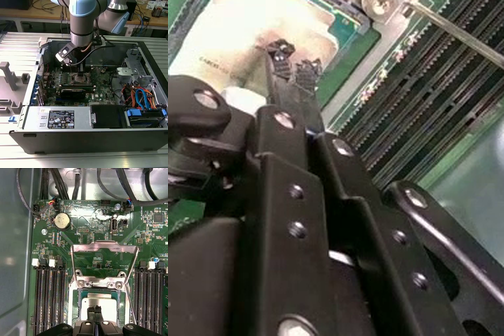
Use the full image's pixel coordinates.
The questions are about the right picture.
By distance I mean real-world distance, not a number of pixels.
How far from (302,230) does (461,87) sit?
0.11m

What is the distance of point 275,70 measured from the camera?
15.0 cm

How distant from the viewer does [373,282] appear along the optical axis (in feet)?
0.31

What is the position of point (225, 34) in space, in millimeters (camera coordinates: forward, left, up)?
(149, 32, 39)

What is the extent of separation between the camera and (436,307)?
0.292ft

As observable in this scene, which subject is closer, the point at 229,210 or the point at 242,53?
the point at 229,210

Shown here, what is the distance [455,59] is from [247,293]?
12.6 centimetres

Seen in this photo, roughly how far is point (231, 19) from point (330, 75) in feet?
0.13

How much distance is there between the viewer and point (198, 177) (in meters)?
0.11

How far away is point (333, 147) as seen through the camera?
13.2cm

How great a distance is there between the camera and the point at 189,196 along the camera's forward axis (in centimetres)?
11.4

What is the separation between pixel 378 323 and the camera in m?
0.09

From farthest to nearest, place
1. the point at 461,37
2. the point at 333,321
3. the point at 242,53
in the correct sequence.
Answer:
the point at 242,53 → the point at 461,37 → the point at 333,321

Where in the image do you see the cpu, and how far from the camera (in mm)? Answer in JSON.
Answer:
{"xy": [240, 28], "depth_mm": 149}

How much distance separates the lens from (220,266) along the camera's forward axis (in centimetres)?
8.1

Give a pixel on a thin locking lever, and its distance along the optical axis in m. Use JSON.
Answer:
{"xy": [503, 62], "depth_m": 0.122}

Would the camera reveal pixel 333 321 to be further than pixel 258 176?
No

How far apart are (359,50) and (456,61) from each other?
3.2 cm

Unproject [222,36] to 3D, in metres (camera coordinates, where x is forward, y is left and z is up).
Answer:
(0.149, 0.033, 0.039)
